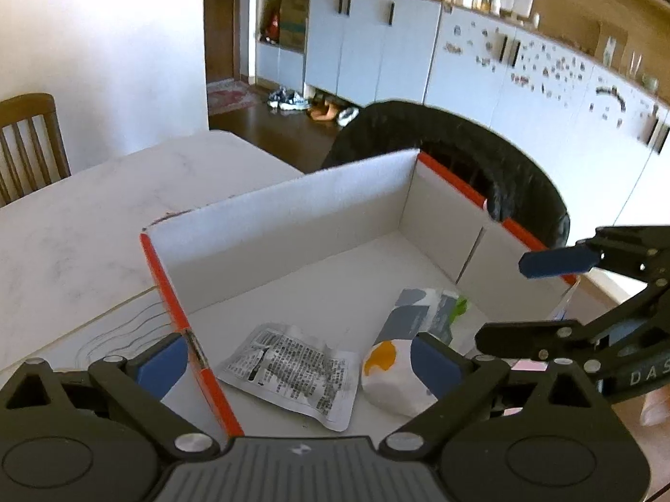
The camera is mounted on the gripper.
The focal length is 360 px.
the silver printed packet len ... 0.11 m
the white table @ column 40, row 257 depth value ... 0.35 m
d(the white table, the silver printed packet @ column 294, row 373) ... 0.33 m
